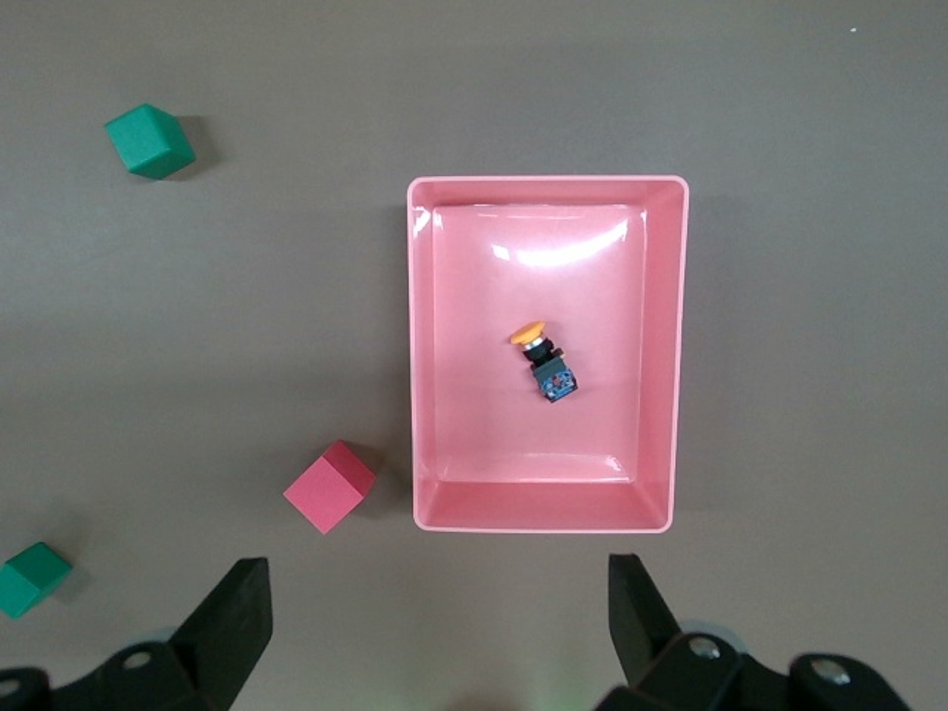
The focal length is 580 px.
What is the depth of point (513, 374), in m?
0.607
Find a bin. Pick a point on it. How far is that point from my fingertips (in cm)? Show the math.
Where the fingertips would meet: pixel (439, 566), depth ≈ 16.4 cm
Bin: pixel (670, 356), depth ≈ 52.0 cm
Ahead = object depth - fingertip depth = 52.0 - 16.4 = 35.6 cm
Right of the fingertips ≈ 18.6 cm
Down from the fingertips ≈ -6.1 cm
Distance = √(ahead² + right² + down²) = √(35.6² + 18.6² + (-6.1)²) = 40.6 cm
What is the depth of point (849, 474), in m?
0.608
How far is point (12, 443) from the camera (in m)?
0.646
